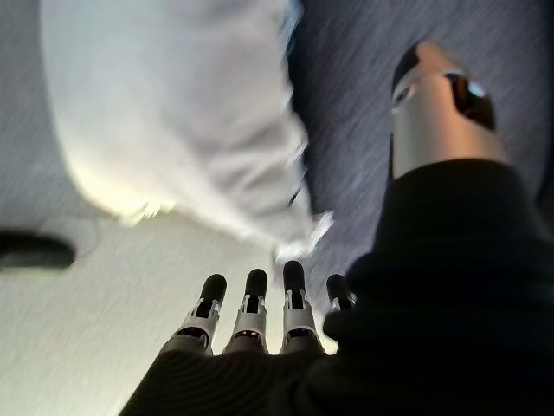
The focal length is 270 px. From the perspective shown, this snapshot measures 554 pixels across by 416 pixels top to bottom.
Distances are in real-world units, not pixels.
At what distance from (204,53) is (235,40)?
0.025 m

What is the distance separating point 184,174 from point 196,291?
361mm

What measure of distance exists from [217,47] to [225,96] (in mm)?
34

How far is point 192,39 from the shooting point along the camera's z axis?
192 mm

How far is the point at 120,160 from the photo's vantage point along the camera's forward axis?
28.5cm

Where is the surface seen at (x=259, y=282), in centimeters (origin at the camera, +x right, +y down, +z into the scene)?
(-0.9, 3.7, 14.3)

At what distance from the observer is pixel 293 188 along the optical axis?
0.720 feet

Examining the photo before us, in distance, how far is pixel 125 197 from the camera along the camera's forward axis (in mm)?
369

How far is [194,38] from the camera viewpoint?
192 millimetres

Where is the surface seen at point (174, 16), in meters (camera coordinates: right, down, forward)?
(-0.072, -0.143, 0.191)

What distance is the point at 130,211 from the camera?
0.441 metres

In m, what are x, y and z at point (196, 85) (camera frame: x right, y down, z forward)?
(-0.059, -0.096, 0.197)

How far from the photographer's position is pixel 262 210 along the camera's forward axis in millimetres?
221

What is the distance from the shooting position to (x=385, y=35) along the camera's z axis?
0.690 ft

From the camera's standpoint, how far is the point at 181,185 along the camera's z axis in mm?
246
